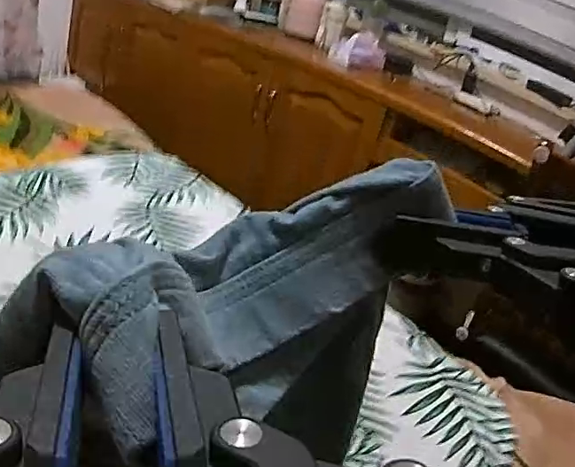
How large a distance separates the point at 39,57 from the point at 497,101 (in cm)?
169.9

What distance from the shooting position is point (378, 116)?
1421 mm

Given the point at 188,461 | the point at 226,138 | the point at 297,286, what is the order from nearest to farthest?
the point at 188,461, the point at 297,286, the point at 226,138

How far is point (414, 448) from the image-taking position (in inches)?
12.70

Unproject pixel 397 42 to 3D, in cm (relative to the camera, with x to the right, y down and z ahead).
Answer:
(38.6, -60.2, 170.1)

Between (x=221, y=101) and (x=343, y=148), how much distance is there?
17.60 inches

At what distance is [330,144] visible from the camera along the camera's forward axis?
1.520m

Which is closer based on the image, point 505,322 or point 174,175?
point 174,175

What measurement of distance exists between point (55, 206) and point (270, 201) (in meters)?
1.259

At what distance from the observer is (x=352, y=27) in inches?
67.66

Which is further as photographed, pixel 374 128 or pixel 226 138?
pixel 226 138

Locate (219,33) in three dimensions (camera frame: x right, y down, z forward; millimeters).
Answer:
(-193, -625, 1638)

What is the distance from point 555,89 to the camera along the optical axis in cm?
152.2

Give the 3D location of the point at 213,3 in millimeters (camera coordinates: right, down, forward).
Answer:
(-223, -779, 1750)

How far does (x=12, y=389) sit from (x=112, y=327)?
27 millimetres

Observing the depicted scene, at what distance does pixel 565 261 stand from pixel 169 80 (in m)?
1.790

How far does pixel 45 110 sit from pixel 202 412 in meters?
1.349

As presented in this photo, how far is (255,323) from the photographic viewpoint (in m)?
0.135

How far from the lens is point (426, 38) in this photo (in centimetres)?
169.1

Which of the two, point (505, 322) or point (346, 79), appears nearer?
point (505, 322)

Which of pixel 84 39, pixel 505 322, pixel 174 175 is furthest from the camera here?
pixel 84 39

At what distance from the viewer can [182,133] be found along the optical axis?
180.9cm

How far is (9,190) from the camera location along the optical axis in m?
0.421
